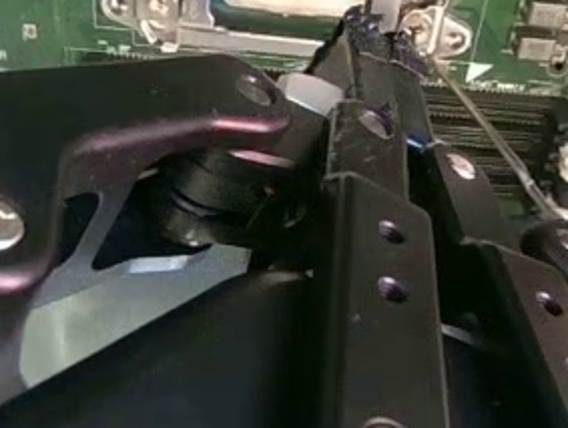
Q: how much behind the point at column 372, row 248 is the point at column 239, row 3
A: 117 millimeters.
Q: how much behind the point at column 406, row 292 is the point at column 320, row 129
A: 38 millimeters.
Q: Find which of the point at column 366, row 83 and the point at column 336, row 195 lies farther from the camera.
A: The point at column 366, row 83.
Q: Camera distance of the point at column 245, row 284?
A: 86 millimeters.
